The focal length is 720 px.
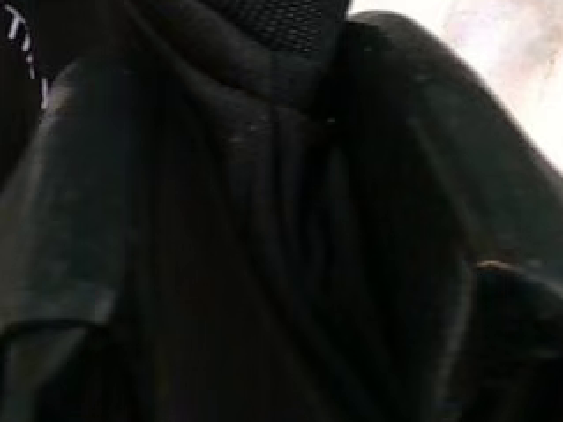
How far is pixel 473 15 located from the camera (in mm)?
1033

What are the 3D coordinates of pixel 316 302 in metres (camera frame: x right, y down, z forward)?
(0.003, 0.009, 0.078)

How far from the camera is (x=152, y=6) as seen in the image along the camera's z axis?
7.7 centimetres

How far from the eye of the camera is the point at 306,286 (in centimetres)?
7.8

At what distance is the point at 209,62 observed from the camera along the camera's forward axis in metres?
0.077

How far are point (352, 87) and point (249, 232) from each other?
0.019m

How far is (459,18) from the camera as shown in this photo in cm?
102.6

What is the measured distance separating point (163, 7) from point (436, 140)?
0.107 feet

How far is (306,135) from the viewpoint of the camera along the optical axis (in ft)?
0.257

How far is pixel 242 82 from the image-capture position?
0.077 metres

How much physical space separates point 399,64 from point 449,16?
1.008 metres

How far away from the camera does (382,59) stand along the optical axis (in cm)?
7.7

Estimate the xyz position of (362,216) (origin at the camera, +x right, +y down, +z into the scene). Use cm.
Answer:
(0.8, 0.0, 7.9)

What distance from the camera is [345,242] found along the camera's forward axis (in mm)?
79

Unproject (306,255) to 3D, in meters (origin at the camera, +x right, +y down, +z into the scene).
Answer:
(0.002, 0.005, 0.079)
